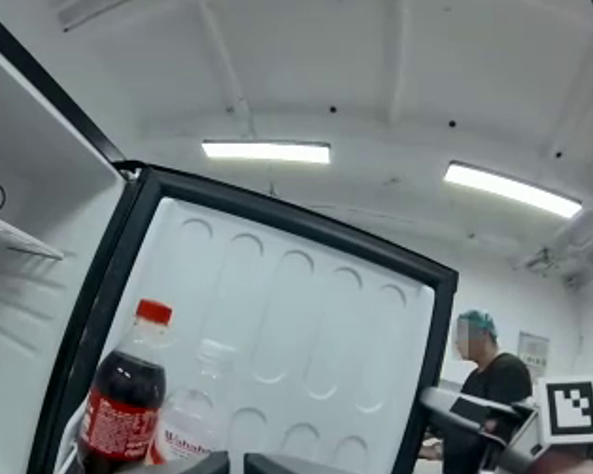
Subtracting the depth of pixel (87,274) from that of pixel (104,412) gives -11 centimeters.
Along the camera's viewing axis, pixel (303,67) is 258 centimeters out.
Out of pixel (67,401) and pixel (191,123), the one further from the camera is pixel (191,123).
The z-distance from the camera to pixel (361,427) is 27 centimeters.
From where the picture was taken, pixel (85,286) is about 26 centimeters away.
